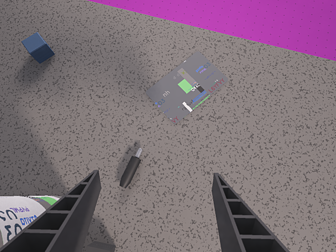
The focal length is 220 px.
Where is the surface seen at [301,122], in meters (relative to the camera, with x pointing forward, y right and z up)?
(0.251, 0.149, 0.004)

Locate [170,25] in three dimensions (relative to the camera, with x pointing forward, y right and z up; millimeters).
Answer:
(292, 3, 130)

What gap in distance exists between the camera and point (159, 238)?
220 millimetres

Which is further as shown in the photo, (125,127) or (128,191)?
(125,127)

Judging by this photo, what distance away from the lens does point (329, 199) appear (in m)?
0.23

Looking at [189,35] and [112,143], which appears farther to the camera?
[189,35]

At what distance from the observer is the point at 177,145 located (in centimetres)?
24.6

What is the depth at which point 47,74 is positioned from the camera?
27.5 cm

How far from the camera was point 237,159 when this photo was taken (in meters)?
0.24

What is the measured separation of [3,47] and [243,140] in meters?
0.32

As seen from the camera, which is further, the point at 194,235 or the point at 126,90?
the point at 126,90

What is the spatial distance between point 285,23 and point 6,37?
1249 mm

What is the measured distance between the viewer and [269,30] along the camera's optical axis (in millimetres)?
1139

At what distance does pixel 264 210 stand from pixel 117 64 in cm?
23.2

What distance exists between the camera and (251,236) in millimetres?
104

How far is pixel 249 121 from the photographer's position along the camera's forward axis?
0.25 m

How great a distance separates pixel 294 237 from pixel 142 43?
10.71 inches
